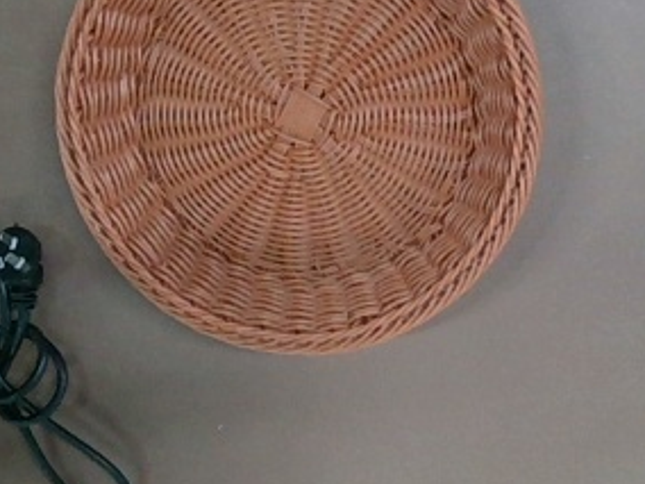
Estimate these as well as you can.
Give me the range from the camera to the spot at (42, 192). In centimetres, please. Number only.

61.2

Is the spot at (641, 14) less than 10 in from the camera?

no

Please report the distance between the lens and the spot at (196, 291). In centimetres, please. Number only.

57.5

